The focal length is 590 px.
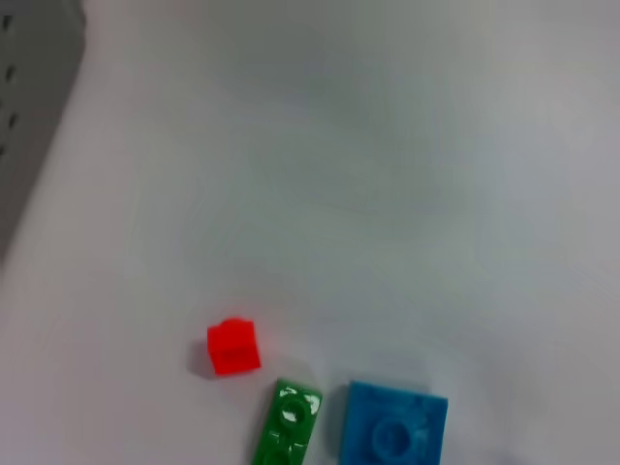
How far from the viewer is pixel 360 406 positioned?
19.5 cm

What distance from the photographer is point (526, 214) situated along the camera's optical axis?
21.2cm

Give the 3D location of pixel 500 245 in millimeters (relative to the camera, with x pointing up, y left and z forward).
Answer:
(-3, -70, 211)

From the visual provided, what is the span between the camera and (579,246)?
0.693 ft

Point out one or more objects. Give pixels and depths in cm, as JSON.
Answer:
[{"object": "bin", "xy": [28, 97], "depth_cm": 17.6}]

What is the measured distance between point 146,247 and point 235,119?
0.06 m

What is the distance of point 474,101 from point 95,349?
0.16 meters

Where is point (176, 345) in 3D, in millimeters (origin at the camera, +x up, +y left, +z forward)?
(-38, 44, 204)

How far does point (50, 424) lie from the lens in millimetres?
200

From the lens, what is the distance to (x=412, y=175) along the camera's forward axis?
0.21 meters

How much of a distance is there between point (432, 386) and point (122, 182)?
130 mm

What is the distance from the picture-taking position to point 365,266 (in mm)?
209

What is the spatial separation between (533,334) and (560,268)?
0.03 m

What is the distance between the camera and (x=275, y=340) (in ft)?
0.67

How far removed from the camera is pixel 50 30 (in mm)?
178
